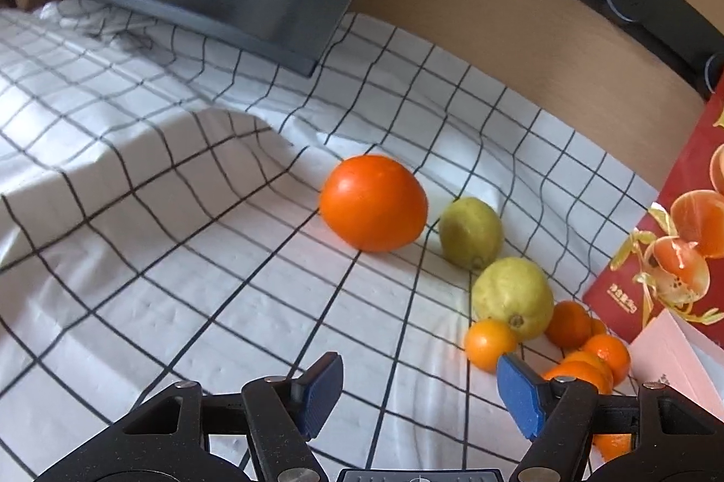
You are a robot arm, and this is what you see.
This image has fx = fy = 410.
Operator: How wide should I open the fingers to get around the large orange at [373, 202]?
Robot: 76mm
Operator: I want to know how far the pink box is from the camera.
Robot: 326mm
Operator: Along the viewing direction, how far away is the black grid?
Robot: 204mm
